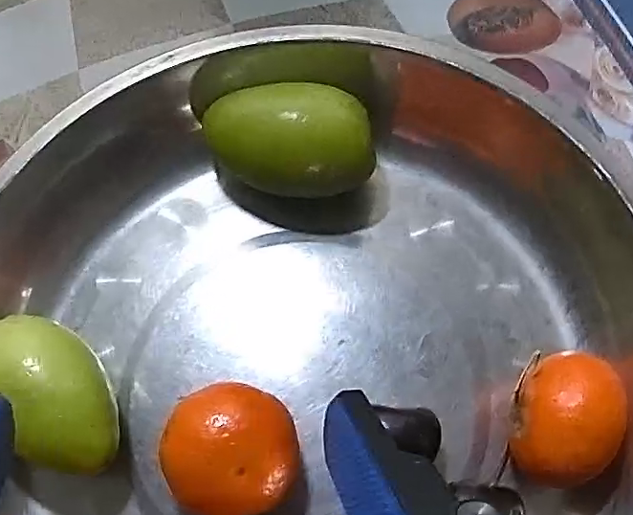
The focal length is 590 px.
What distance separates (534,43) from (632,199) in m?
0.094

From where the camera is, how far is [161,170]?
19.4cm

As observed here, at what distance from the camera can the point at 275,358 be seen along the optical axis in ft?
0.579

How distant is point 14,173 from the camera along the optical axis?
0.542 ft

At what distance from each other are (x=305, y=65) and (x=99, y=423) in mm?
128

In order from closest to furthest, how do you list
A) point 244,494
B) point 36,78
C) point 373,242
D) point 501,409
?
point 244,494, point 501,409, point 373,242, point 36,78

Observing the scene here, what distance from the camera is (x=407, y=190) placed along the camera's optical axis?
0.196 meters

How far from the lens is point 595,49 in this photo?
221mm

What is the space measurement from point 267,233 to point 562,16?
0.164 meters

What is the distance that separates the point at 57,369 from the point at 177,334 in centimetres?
4.4

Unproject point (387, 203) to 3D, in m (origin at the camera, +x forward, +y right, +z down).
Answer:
(0.195, 0.024, -0.018)

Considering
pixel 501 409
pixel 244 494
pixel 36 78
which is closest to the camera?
pixel 244 494

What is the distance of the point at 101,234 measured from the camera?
7.38 inches

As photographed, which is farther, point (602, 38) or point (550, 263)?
point (602, 38)

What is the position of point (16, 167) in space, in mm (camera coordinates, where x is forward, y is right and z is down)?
(166, -94, -29)

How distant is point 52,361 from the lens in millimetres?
142

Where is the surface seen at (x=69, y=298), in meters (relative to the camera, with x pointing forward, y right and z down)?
(0.180, -0.081, 0.014)

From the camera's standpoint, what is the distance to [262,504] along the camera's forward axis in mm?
139

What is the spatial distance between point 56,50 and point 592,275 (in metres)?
0.226

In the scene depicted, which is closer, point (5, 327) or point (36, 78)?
point (5, 327)

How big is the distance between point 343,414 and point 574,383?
0.218ft

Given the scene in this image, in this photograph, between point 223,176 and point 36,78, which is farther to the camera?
point 36,78

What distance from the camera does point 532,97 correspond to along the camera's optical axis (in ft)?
0.566
